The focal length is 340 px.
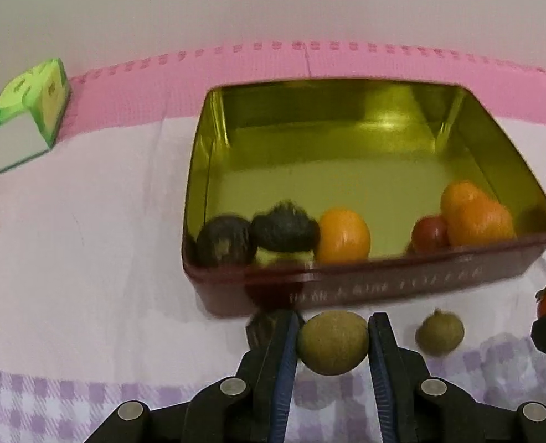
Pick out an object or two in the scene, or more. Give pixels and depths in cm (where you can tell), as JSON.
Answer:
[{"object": "green box", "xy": [25, 125]}, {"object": "longan", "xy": [333, 342], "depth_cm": 10.3}, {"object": "toffee tin", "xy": [494, 273], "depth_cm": 18.5}]

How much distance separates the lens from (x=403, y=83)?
0.265 meters

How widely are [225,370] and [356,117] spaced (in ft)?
0.786

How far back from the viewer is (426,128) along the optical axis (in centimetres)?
29.4

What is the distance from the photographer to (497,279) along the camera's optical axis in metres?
0.193

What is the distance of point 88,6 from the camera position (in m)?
0.344

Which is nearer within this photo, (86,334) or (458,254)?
(458,254)

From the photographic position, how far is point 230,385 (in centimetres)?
7.9

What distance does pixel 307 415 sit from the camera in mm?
159

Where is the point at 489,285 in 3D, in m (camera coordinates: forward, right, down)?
(0.194, 0.146, 0.044)

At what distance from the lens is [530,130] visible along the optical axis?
301 millimetres

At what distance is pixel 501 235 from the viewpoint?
0.161m

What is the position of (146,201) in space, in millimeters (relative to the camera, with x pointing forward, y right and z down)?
(257, -101, -16)

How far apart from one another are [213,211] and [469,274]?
0.586ft

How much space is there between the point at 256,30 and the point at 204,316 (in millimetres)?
368

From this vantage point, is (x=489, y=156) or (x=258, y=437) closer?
(x=258, y=437)

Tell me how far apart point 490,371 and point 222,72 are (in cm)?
39.3

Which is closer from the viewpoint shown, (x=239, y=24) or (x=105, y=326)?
(x=105, y=326)
